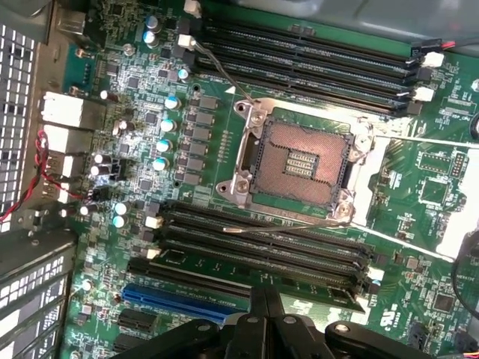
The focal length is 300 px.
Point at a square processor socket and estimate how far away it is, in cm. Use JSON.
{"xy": [301, 161], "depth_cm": 20.0}
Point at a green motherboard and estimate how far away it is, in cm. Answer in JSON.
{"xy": [421, 187], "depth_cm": 19.8}
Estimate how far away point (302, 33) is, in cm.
18.9
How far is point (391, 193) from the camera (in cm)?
19.9
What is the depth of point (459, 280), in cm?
20.3
